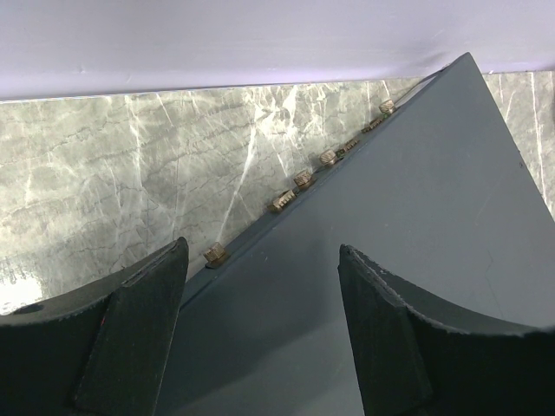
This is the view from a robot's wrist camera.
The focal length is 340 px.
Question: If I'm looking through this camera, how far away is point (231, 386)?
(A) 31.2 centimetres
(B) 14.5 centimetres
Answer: B

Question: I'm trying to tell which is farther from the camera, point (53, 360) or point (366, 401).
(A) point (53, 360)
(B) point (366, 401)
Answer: B

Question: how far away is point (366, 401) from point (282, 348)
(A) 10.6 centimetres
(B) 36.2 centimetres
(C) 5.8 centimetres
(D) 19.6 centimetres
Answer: C

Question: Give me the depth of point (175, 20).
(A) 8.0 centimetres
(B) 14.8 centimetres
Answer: B

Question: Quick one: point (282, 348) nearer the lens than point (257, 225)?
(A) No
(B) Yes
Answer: B

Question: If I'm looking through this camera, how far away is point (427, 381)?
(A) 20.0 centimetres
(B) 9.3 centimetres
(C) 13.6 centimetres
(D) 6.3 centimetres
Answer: D

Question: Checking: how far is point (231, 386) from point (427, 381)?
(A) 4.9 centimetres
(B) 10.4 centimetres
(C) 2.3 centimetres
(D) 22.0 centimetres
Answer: B

